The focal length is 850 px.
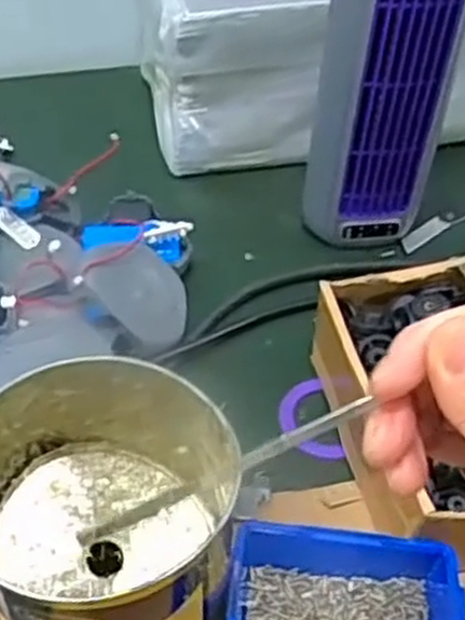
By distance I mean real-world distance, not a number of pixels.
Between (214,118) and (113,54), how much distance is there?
0.20m

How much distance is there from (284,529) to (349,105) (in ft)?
0.89

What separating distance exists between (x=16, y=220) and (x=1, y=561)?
269 millimetres

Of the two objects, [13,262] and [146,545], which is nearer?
[146,545]

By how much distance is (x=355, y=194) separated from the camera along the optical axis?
0.60 metres

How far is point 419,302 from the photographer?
1.671 feet

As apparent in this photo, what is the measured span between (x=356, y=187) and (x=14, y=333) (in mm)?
248

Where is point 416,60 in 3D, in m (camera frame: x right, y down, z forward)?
(0.107, -0.143, 0.525)

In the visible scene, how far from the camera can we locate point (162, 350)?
53.9cm

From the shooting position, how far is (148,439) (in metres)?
0.43

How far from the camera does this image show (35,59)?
0.81 meters

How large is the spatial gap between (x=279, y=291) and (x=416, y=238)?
0.11 metres

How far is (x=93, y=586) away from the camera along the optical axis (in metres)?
0.40

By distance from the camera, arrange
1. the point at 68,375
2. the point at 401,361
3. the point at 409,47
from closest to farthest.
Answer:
the point at 401,361 < the point at 68,375 < the point at 409,47

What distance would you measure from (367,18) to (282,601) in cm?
32.4

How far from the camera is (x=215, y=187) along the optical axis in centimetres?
66.9

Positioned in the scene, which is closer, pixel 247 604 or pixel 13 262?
pixel 247 604

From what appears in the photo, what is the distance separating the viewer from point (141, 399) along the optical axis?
16.07 inches

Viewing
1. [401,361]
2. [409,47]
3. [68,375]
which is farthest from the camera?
[409,47]

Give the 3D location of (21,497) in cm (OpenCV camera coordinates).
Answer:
(-10.3, 9.1, 40.4)

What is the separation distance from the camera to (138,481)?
0.43 metres

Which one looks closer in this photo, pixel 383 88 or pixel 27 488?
pixel 27 488

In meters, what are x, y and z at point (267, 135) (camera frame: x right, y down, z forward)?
(0.025, -0.129, 0.664)
